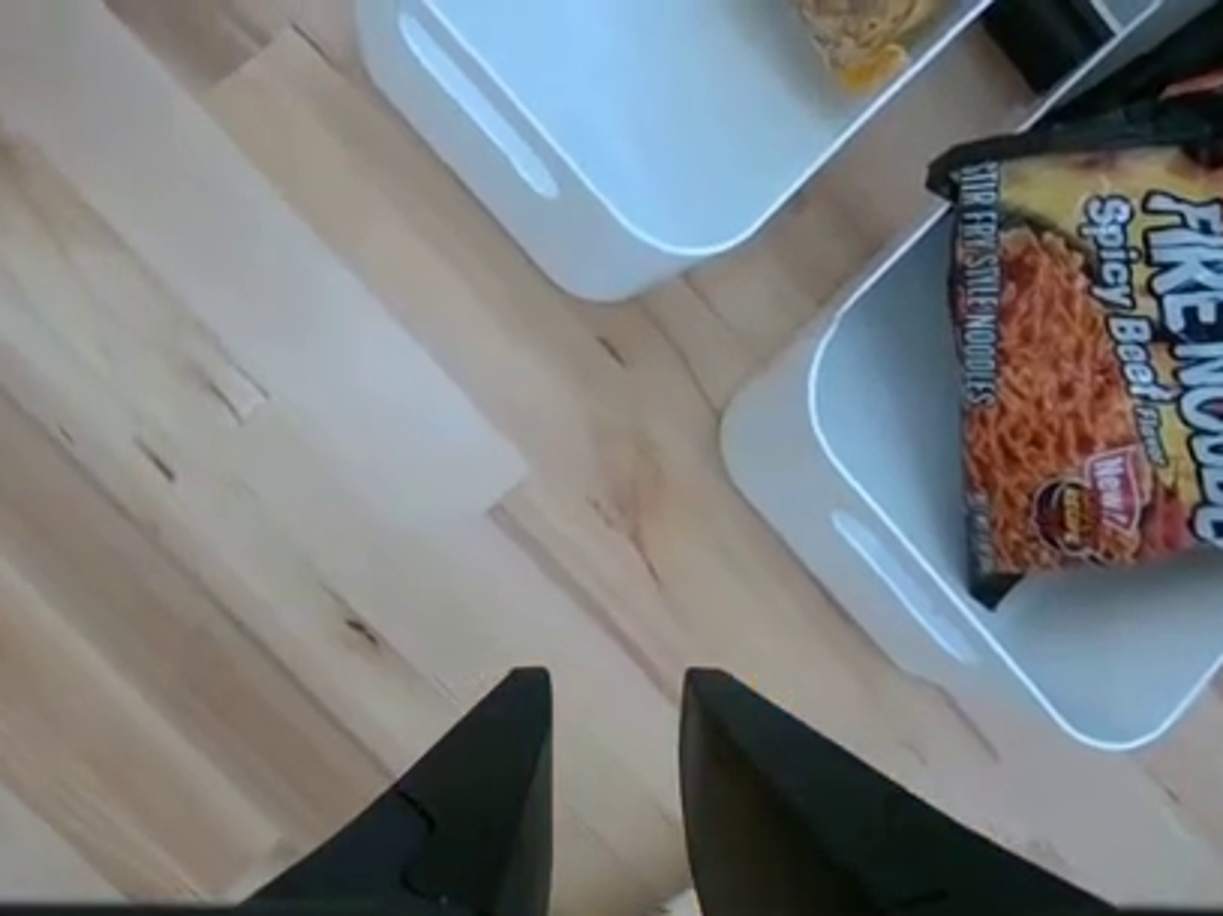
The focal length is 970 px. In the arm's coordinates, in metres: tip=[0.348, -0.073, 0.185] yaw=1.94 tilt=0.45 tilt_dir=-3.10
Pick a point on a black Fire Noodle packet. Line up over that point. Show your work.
Black Fire Noodle packet: pixel (1194, 316)
Spot straight below the gripper: (465, 648)
Offset right in the image ≈ 0.176 m
Offset up in the image ≈ 0.086 m
Image right, in the arm's axes = (cos(yaw), sin(yaw)) = (cos(1.94), sin(1.94)) = (-0.361, 0.933)
Image up, in the arm's axes = (-sin(yaw), cos(yaw)) = (-0.933, -0.361)
Move = offset right × image right + offset up × image up = 0.176 × (-0.361, 0.933) + 0.086 × (-0.933, -0.361) = (-0.144, 0.133) m
New position = tip + move = (0.348, -0.073) + (-0.144, 0.133) = (0.204, 0.060) m
Distance to move = √((-0.144)² + 0.133²) = 0.196 m
Already lined up (within 0.02 m)? 0.196 ≥ 0.02, so no
